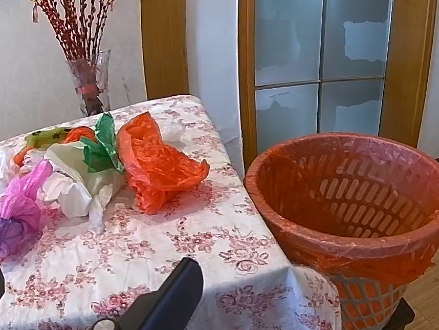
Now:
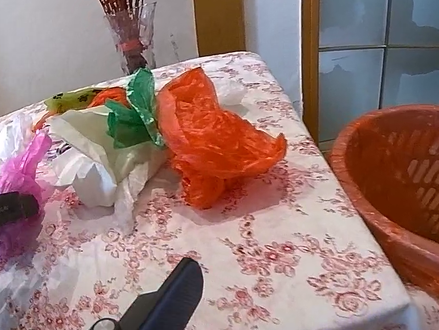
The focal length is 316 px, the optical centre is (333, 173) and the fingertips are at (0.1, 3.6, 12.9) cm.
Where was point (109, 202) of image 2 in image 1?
[85, 212]
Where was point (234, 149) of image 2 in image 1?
[171, 171]
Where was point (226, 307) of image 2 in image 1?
[166, 271]
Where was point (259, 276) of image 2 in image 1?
[187, 253]
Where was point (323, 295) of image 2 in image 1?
[229, 262]
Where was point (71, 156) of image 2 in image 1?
[56, 178]
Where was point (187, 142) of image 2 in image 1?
[140, 167]
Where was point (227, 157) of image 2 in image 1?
[167, 176]
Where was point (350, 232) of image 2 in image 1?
[251, 225]
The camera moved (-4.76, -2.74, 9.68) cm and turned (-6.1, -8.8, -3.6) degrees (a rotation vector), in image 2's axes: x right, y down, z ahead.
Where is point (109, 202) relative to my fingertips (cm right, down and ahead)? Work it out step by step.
Match in image 1: (85, 212)
Lens distortion: too large to triangulate
Depth by eye: about 21.0 cm
Right of the camera: about -18.4 cm
Down from the camera: about 2.3 cm
From the fingertips = (right, down, depth) - fingertips = (-18.4, 2.3, 21.0) - (0.1, 3.6, 12.9) = (-18.5, -1.3, 8.1) cm
If I closed now, would that point be between the fingertips? no
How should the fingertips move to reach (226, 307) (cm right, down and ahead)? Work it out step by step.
Match in image 1: (166, 271)
Lens distortion: large, but it has little effect on this depth
Corrected for the turn = (166, 271) rotated by (6.1, 8.8, 3.6) degrees = (223, 222)
Parallax in y = 222 - 307 = -85 px
Pixels from centre = 222 - 173 = 49 px
Depth = (focal length * move down - pixels from centre * move ahead) / parallax = (316 * (-2.74) - 49 * 9.68) / (-85) = (-865.84 - 474.32) / (-85) = -1340.16 / (-85) = 15.8 cm
Right of the camera: about -6.0 cm
Down from the camera: about 7.4 cm
From the fingertips = (right, down, depth) - fingertips = (-6.0, 7.4, 15.8) - (0.1, 3.6, 12.9) = (-6.1, 3.8, 2.9) cm
If I closed now, would that point be between the fingertips? no
